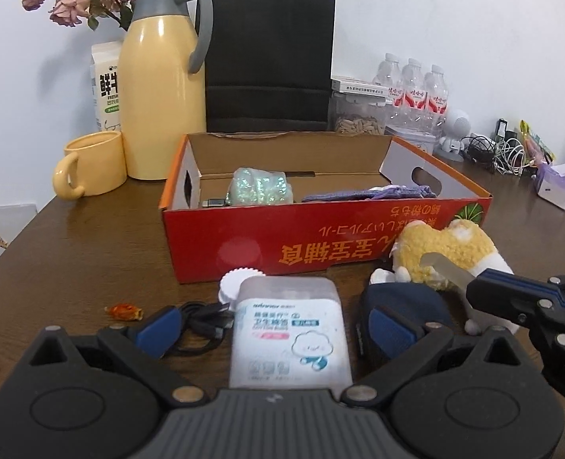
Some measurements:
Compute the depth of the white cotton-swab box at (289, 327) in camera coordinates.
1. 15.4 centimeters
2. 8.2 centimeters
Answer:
1.
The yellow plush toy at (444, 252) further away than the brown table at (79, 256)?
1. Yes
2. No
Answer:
2.
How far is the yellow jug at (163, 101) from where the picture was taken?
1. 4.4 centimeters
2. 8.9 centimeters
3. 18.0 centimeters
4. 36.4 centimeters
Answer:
4.
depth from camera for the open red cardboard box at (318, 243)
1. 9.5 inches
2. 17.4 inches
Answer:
1.
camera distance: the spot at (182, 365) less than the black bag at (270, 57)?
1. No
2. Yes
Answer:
2.
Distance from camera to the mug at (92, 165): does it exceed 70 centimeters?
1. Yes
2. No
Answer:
2.
